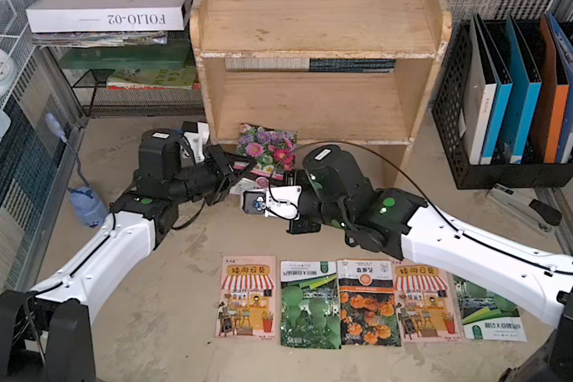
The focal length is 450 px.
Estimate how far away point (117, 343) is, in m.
0.848
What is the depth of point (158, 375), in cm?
81.9
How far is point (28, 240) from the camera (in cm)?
103.8
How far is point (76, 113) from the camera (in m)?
1.228
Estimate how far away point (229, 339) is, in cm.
85.7
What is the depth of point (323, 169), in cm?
59.4
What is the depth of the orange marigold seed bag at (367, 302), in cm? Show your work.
Edges: (337, 304), (397, 301)
True span ≈ 11.8 cm
Span in the image = √((397 − 337)² + (304 − 301)²) = 60 px
Distance = focal length × true span / span in the image = 450 × 11.8 / 60 = 88.5 cm
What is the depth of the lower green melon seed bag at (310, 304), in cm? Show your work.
Edges: (281, 304), (338, 304)
True span ≈ 11.3 cm
Span in the image = 338 − 281 = 57 px
Distance = focal length × true span / span in the image = 450 × 11.3 / 57 = 89.2 cm
